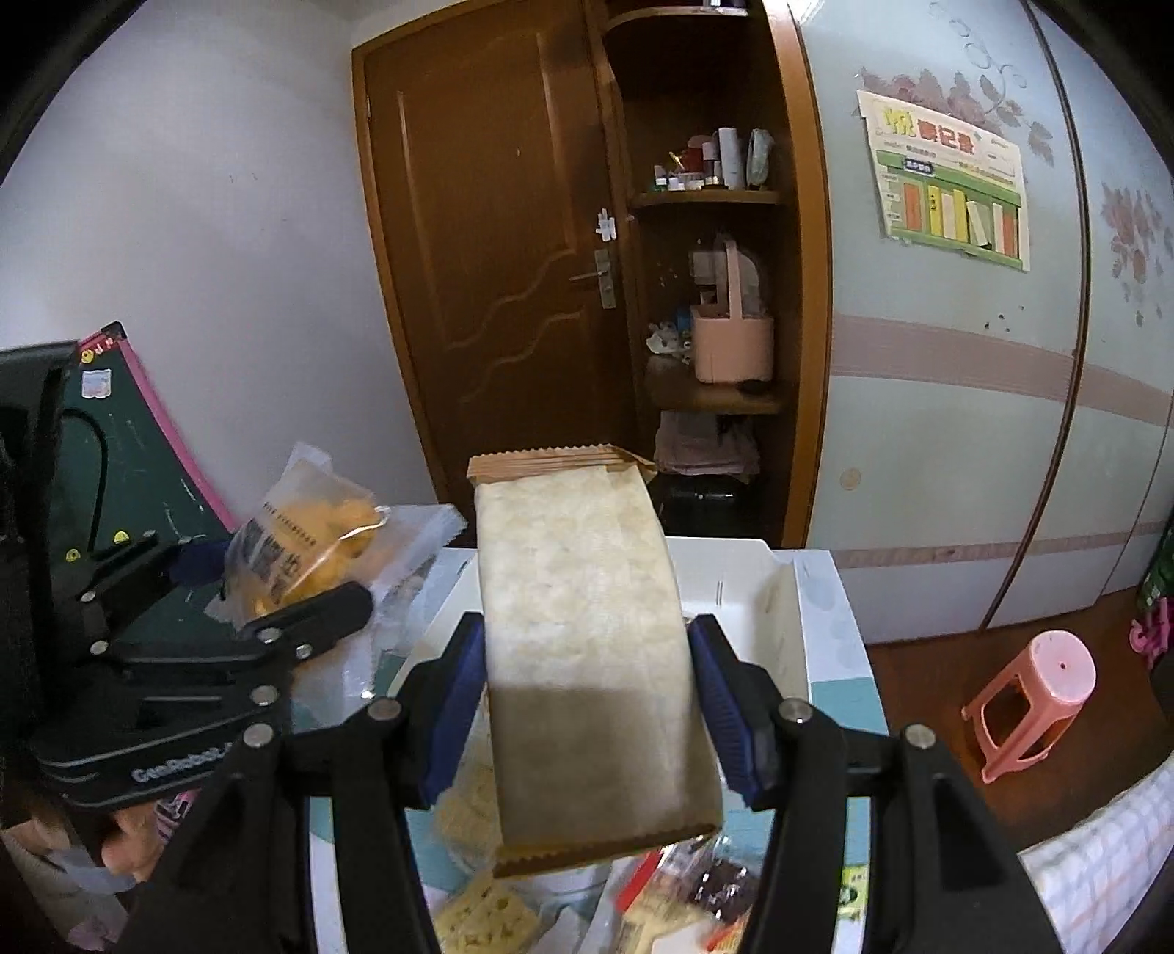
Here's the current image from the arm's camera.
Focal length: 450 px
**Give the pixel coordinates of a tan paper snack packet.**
<588, 661>

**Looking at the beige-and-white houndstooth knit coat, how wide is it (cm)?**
The camera can't see the beige-and-white houndstooth knit coat from here.

